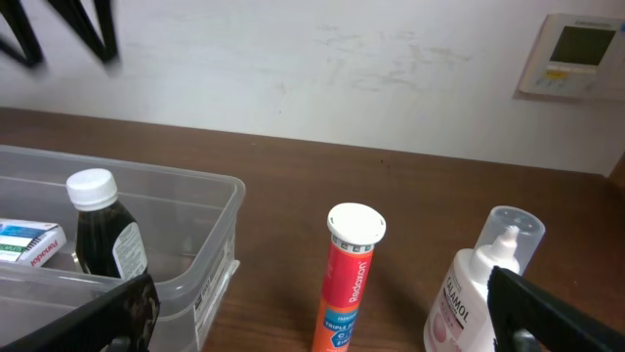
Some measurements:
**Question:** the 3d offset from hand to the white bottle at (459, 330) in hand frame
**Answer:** 10.3 centimetres to the right / 11.8 centimetres down / 8.2 centimetres forward

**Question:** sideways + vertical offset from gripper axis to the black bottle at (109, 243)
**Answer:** 15.6 centimetres to the left / 7.9 centimetres down

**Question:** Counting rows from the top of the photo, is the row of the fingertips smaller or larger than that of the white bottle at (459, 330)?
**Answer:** Smaller

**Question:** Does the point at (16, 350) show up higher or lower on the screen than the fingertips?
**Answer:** Lower

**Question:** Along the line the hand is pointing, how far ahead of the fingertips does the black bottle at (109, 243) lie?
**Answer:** Approx. 12.7 centimetres

